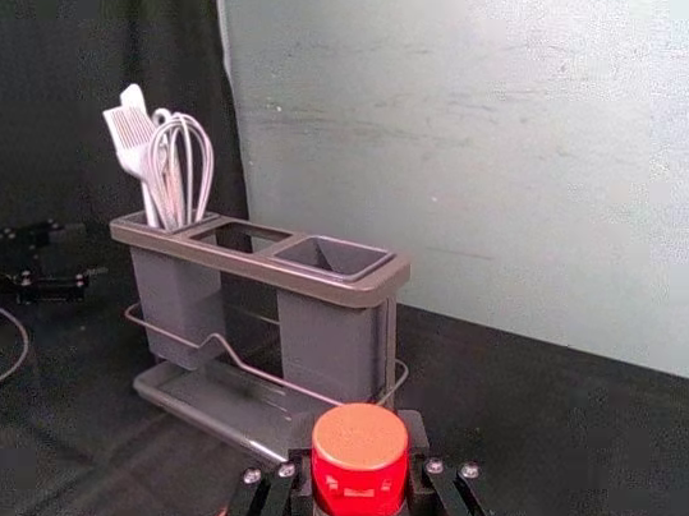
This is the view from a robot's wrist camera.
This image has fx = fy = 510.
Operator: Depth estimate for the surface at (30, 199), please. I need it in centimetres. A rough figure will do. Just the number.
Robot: 81
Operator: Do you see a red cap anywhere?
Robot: yes
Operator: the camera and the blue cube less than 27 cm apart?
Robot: blue cube not found
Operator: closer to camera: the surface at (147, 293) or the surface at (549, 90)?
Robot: surface at (147, 293)
